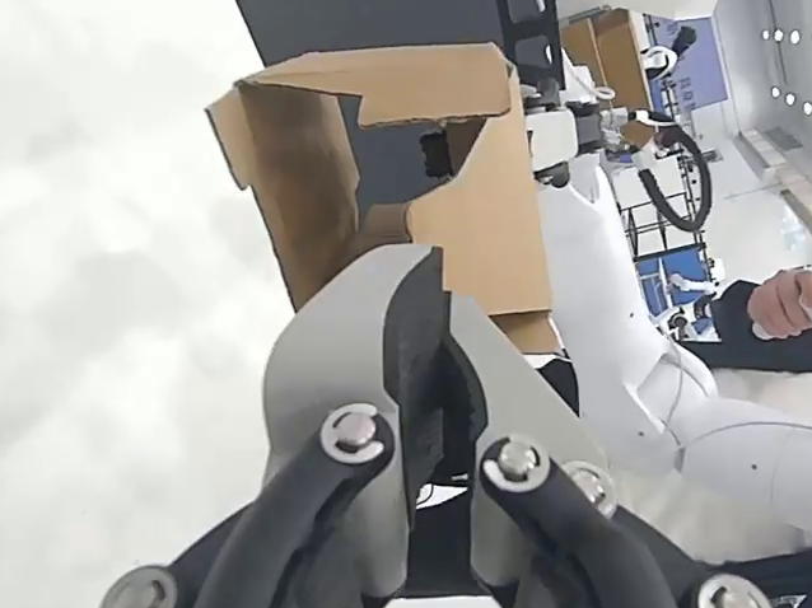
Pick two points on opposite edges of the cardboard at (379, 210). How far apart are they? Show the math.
True size ≈ 7.8 cm
Endpoints: (266, 227), (535, 187)
Size in pixels = √((535 - 266)² + (227 - 187)²) = 272 px
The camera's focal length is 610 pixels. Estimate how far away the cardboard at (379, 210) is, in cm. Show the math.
Distance from the camera = focal length · true size / size in pixels = 610 · 7.8 / 272 = 17.5 cm
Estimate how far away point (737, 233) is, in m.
6.715
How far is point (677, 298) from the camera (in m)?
6.525
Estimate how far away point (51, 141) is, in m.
0.414
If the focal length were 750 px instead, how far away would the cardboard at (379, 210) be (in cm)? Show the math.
Distance from the camera = focal length · true size / size in pixels = 750 · 7.8 / 272 = 21.5 cm
